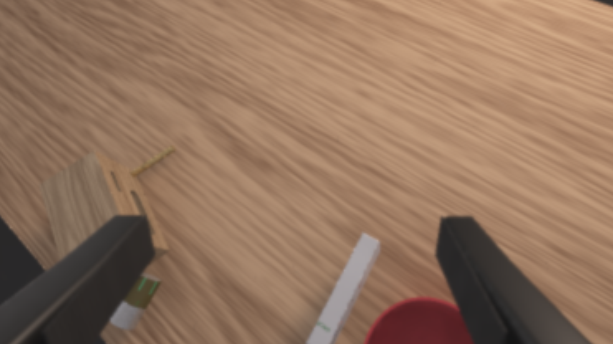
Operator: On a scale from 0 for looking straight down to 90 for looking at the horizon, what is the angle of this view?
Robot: Approx. 23 degrees.
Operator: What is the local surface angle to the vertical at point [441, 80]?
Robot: Approx. 90 degrees.
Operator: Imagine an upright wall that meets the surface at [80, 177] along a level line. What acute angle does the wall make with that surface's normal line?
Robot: Approx. 0 degrees.
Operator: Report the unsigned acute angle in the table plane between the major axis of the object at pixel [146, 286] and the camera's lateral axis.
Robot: Approx. 65 degrees.
